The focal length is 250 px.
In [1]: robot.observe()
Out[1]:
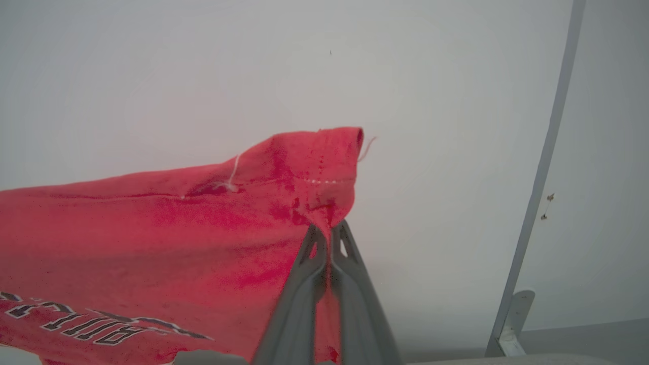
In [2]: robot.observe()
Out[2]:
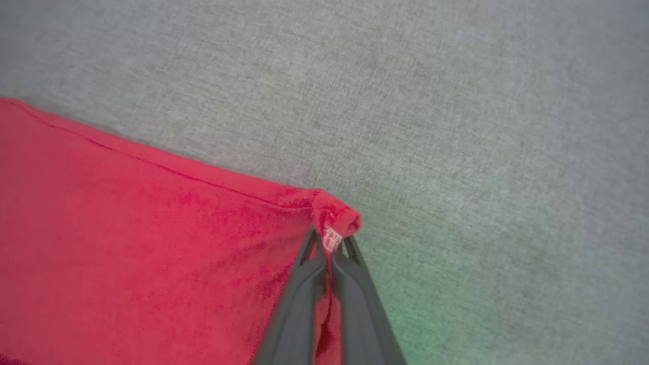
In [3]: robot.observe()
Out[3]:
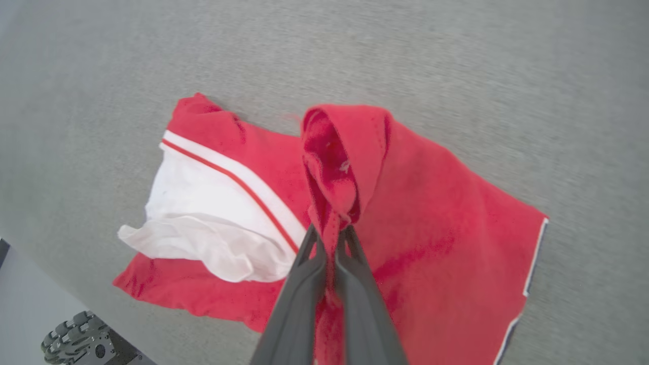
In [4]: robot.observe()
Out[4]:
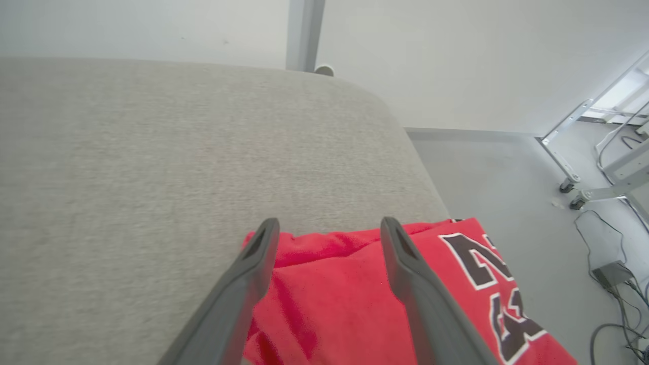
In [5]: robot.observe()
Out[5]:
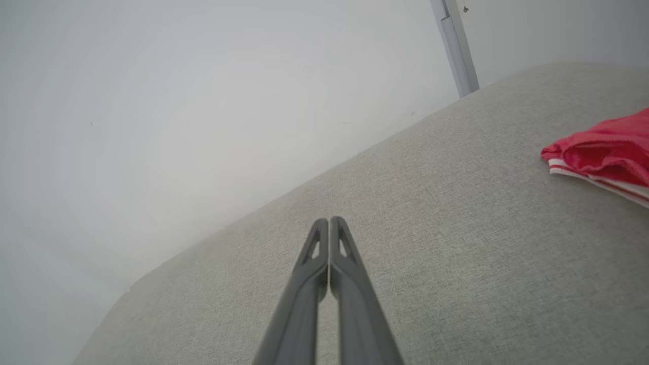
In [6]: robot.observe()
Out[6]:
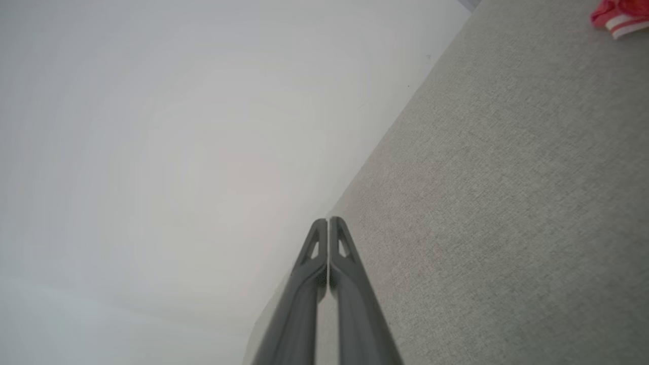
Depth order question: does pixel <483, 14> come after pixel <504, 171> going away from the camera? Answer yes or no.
Yes.

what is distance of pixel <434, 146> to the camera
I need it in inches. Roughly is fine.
~11 inches.

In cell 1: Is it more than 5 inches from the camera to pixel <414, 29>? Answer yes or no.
Yes.

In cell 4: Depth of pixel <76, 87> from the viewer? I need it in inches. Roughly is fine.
~10 inches.

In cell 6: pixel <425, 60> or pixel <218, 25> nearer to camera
Pixel <218, 25>.

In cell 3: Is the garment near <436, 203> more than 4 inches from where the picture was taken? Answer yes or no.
Yes.

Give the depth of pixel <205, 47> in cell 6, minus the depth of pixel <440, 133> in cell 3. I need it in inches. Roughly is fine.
10 inches.

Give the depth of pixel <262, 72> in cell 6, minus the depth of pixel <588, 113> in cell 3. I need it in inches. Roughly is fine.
12 inches.

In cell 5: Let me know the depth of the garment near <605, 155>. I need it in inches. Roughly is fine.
~6 inches.

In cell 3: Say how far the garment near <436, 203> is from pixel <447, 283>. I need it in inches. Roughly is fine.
~2 inches.

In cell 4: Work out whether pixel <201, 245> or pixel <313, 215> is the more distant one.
Pixel <313, 215>.

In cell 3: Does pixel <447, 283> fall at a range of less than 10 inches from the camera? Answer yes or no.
Yes.

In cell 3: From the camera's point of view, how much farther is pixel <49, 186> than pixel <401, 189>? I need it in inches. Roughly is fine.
~5 inches.

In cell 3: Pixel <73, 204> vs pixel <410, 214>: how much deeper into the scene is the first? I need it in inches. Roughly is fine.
~4 inches.

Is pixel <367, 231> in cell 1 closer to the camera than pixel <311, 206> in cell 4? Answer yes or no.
No.

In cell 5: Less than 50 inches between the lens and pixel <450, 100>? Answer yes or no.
Yes.

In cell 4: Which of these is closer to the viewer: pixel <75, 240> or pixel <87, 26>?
Pixel <75, 240>.

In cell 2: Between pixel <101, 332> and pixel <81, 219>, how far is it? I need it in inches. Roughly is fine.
~2 inches.

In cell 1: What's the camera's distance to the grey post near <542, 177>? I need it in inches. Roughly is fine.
~14 inches.

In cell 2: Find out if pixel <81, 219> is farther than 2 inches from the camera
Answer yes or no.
Yes.

